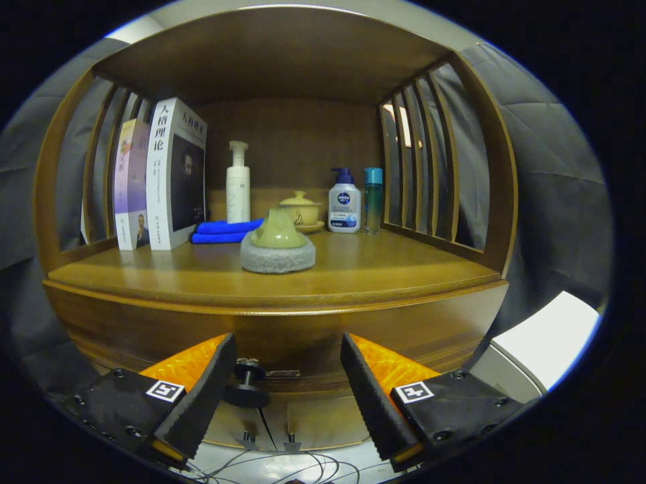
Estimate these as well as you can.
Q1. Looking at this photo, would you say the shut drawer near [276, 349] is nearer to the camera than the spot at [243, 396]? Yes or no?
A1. No.

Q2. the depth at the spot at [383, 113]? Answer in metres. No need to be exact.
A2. 0.43 m.

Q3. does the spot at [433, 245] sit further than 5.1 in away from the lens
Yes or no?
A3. Yes.

